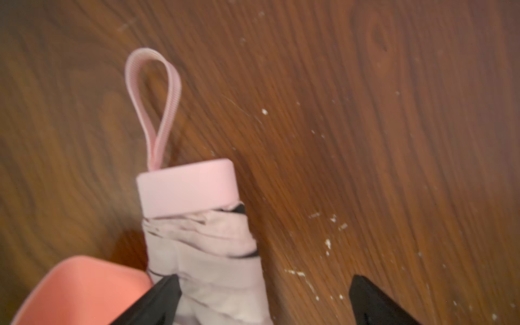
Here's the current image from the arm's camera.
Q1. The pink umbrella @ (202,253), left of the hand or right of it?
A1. left

